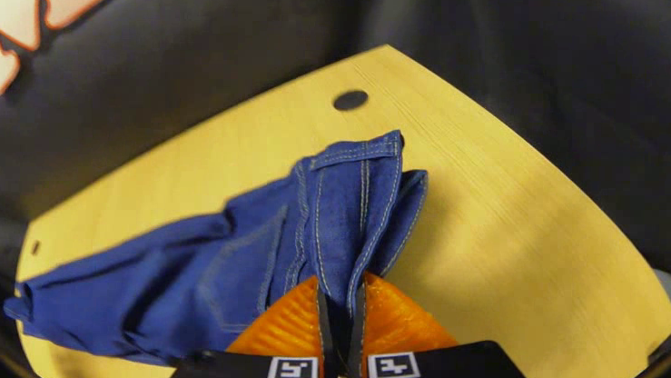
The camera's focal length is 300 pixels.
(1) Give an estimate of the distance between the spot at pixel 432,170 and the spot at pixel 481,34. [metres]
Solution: 0.503 m.
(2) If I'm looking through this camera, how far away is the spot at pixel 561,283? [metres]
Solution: 0.170 m.
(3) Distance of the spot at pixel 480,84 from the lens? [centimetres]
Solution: 63.4 cm.
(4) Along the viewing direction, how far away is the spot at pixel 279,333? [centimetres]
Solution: 8.9 cm.
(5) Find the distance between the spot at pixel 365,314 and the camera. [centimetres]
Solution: 10.2 cm.
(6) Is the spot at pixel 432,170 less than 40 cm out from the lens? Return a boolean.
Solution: True
